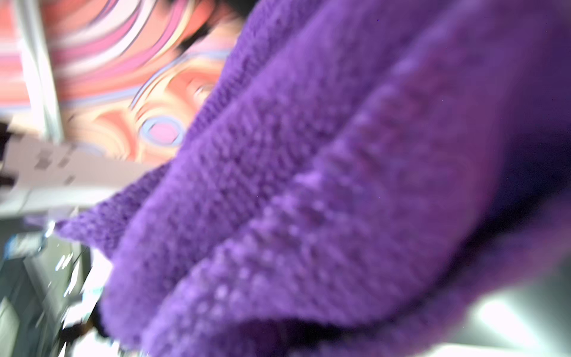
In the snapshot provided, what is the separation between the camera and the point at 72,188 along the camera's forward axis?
0.222 meters

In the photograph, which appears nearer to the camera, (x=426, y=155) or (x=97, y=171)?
(x=426, y=155)

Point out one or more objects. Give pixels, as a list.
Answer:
- cloth (340, 185)

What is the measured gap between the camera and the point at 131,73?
50.5 cm

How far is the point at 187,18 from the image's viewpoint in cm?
46.0

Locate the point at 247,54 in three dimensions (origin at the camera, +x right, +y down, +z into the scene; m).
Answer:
(-0.009, -0.035, 0.061)

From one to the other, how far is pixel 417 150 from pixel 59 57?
2.312 ft

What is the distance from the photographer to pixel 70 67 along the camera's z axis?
1.537 feet

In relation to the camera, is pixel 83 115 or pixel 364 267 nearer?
pixel 364 267

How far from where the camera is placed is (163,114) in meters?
0.582

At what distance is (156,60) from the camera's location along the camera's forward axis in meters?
0.499

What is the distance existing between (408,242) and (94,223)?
3.90 inches

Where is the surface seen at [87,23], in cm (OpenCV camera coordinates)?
(-40.8, -31.0, 42.9)

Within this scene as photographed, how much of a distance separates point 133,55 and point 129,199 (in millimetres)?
585

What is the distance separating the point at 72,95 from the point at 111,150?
164mm

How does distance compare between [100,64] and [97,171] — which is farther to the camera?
[100,64]

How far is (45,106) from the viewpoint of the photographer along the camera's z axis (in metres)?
0.439

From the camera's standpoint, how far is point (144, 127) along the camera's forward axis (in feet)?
1.944
